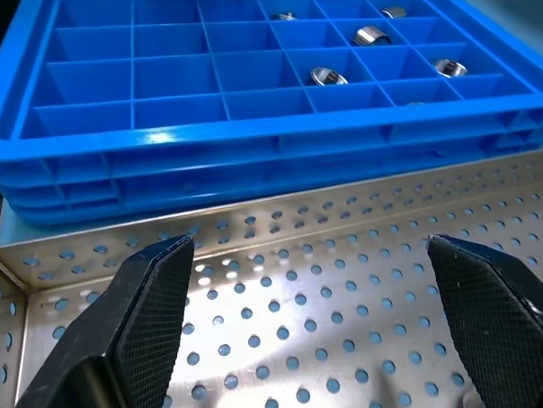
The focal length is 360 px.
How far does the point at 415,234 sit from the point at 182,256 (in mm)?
175

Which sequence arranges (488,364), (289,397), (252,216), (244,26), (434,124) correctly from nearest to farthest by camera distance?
(488,364) → (289,397) → (252,216) → (434,124) → (244,26)

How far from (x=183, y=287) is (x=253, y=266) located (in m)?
0.11

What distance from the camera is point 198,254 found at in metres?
0.20

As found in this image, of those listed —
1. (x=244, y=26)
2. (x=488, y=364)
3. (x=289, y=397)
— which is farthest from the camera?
(x=244, y=26)

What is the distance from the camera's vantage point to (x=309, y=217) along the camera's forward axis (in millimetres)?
201

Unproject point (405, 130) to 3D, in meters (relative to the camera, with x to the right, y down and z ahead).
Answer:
(0.081, -0.045, 0.216)

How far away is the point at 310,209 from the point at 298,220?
10 millimetres

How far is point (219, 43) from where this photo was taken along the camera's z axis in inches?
11.85

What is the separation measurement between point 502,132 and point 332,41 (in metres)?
0.16

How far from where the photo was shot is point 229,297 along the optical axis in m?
0.18

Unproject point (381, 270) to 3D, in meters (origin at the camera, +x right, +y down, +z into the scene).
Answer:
(0.063, 0.038, 0.204)

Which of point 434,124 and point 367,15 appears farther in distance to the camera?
point 367,15

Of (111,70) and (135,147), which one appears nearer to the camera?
(135,147)

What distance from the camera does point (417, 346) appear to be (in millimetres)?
177

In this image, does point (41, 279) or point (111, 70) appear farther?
point (111, 70)

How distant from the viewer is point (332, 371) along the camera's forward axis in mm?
167

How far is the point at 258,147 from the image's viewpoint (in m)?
0.19

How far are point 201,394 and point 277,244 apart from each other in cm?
8.7

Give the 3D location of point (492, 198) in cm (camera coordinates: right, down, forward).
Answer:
(15.6, -0.4, 24.9)

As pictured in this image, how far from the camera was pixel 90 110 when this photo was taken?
211 millimetres

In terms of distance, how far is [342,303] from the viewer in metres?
0.19

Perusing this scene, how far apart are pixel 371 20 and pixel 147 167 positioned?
26.2 centimetres
